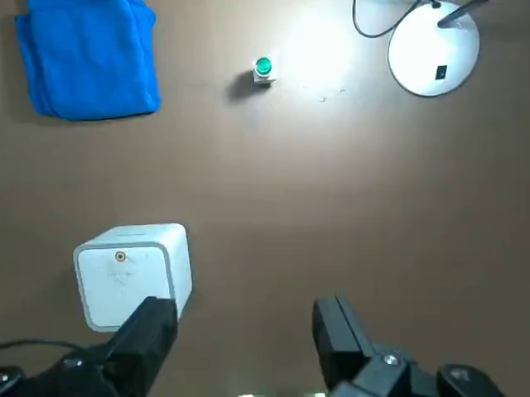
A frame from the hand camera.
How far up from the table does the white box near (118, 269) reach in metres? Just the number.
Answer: 0.118
